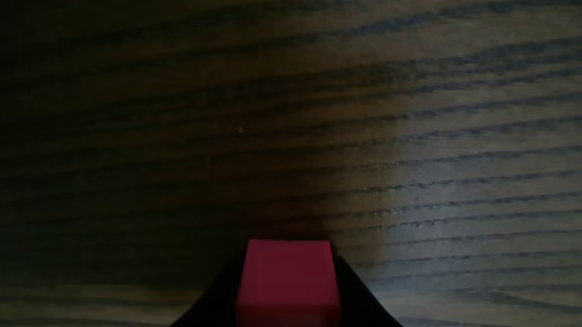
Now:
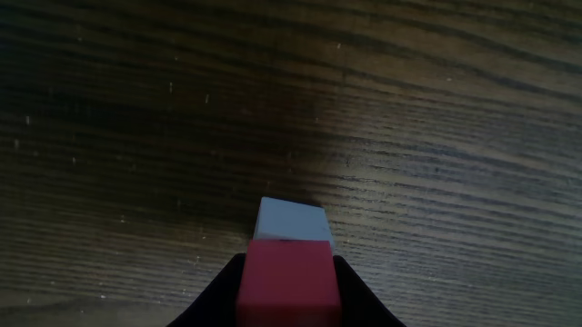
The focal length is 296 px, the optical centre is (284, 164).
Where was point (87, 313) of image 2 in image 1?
out of view
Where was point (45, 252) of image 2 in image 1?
out of view
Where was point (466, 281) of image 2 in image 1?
out of view
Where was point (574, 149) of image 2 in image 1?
out of view
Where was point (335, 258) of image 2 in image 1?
on the gripper
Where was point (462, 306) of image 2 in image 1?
out of view
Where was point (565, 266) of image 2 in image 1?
out of view
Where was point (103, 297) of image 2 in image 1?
out of view
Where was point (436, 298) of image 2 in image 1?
out of view
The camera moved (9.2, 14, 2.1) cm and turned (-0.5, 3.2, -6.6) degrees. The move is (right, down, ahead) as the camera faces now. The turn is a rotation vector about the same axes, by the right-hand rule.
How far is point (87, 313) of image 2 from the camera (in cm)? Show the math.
In image 1: out of view, so can't triangulate
Depth by eye ~ 13.3 cm
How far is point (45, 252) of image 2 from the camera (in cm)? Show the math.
In image 1: out of view, so can't triangulate
Depth by eye ~ 12.3 cm
